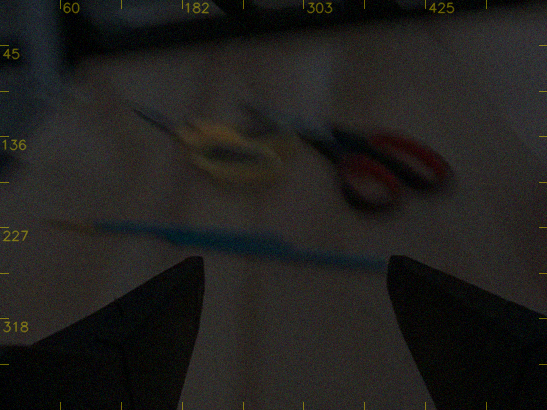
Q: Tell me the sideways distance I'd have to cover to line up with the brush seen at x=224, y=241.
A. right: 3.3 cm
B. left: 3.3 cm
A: B
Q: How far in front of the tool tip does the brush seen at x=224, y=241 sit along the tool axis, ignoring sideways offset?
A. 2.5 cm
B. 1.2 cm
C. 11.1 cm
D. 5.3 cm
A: C
